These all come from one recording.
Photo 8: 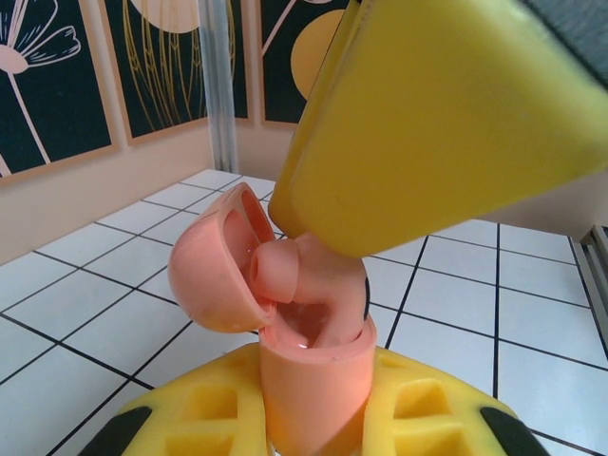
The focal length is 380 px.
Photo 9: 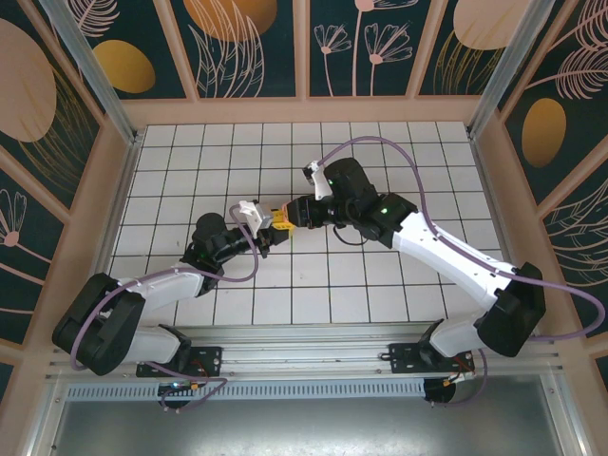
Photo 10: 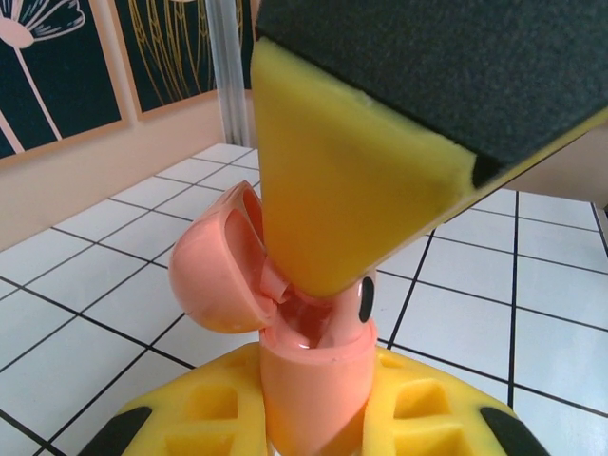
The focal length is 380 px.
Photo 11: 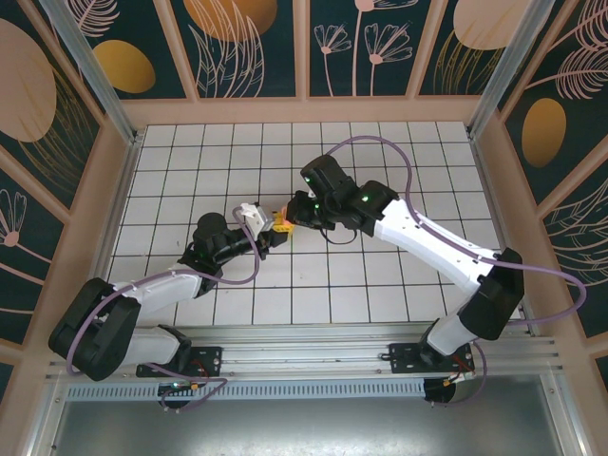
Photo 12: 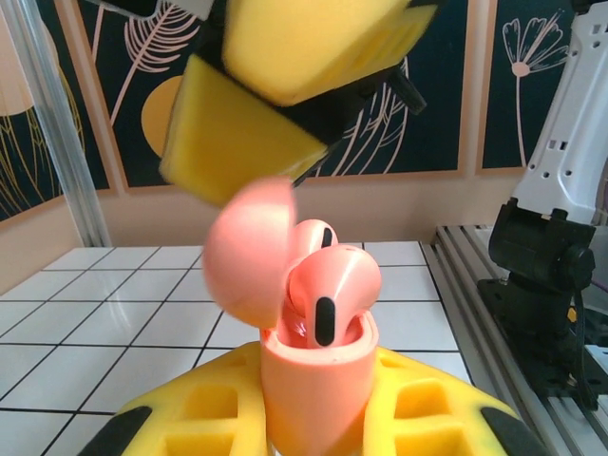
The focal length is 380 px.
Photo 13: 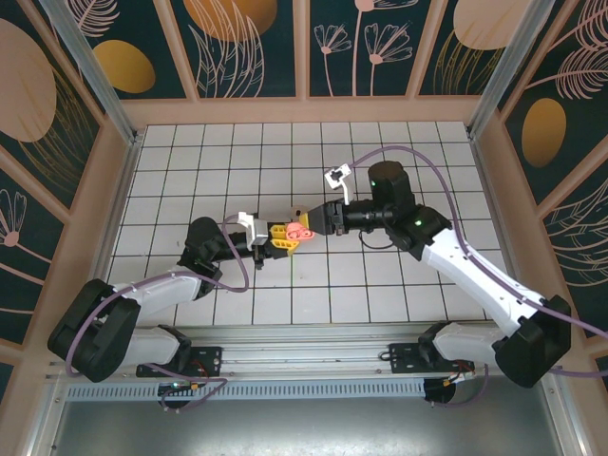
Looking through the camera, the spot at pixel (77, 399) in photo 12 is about 0.40 metres away.
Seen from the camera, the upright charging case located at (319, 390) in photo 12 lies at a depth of 0.06 metres.
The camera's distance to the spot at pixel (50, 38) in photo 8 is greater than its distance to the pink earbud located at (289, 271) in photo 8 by 0.43 metres.
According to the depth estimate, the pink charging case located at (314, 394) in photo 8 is 0.07 metres from the camera.
